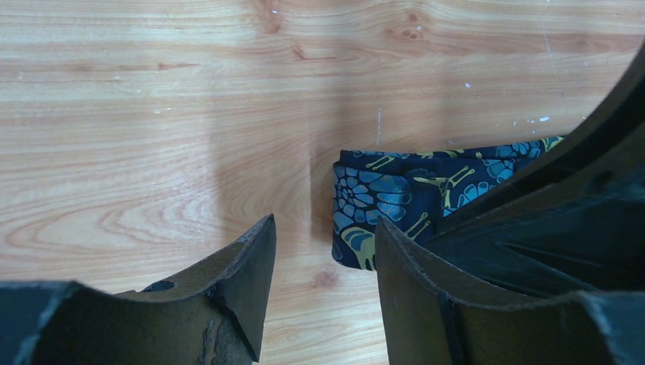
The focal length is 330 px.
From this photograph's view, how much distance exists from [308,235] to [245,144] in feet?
0.222

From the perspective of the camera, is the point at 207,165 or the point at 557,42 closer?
the point at 207,165

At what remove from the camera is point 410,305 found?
8.6 cm

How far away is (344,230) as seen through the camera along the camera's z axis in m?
0.179

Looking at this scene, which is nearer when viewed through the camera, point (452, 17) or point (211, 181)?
point (211, 181)

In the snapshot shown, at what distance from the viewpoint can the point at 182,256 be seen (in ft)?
0.625

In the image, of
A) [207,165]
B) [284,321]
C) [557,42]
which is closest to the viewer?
[207,165]

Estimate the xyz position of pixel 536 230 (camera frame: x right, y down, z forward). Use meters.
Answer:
(0.077, 0.017, 0.121)

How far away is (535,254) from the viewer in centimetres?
12.7

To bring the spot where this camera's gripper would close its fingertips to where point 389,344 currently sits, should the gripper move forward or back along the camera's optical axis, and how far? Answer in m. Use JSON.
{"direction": "back", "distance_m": 0.037}

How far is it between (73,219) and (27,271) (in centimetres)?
3.5

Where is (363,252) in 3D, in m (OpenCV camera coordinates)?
(0.018, 0.035, 0.173)

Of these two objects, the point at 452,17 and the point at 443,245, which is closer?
the point at 443,245

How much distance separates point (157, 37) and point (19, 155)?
9.2cm

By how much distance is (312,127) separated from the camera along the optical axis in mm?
201

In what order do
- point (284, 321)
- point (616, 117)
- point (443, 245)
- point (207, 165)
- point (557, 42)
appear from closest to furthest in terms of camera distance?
point (616, 117) < point (443, 245) < point (207, 165) < point (284, 321) < point (557, 42)

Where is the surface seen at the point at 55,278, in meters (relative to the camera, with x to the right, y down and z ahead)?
(-0.148, 0.050, 0.175)

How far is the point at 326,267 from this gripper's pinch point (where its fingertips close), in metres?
0.073

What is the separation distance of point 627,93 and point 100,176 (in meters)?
0.235

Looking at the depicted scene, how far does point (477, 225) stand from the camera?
0.138 meters

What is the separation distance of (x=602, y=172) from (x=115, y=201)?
0.217 metres

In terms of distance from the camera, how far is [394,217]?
0.167 meters

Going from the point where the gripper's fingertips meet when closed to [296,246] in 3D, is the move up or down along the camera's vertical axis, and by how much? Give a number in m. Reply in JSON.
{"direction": "down", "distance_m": 0.021}

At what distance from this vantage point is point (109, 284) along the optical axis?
18.2cm

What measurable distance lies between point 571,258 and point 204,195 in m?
0.177

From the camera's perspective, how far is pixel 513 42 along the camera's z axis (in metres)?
0.229

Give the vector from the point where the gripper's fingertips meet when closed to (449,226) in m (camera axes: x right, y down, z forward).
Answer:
(0.059, 0.002, 0.008)
